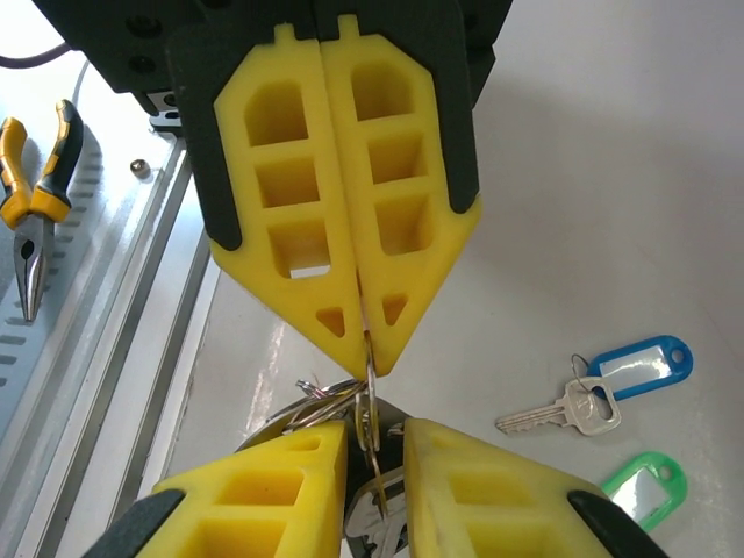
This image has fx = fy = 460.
| the silver key seen at (577,409) depth from viewpoint | 20 cm. |
| the blue tag seen at (649,365) grasp width | 2 cm. |
| the green tag seen at (649,487) range from camera | 19 cm. |
| the blue tag seen at (649,365) length estimate | 4 cm. |
